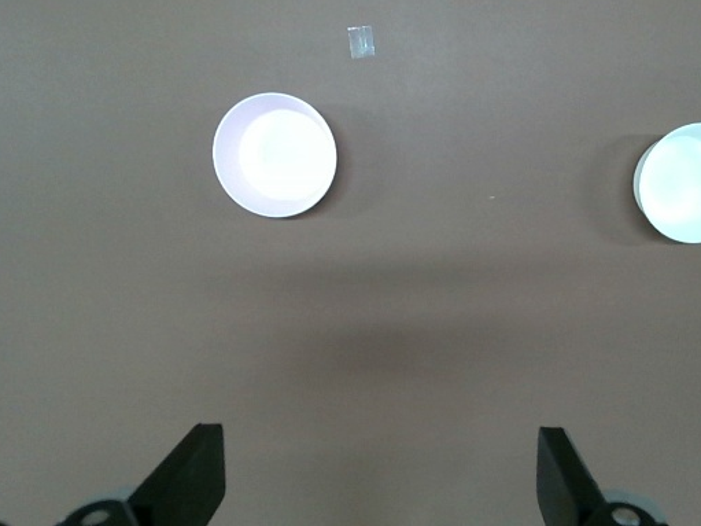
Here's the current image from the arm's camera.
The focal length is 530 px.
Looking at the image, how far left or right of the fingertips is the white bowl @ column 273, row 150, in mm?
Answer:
left by 137
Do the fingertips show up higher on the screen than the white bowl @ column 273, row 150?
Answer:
no
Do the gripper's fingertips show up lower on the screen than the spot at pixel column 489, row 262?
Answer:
yes
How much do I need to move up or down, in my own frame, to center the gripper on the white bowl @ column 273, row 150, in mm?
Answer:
up by 115
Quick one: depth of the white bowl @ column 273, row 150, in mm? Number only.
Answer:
541
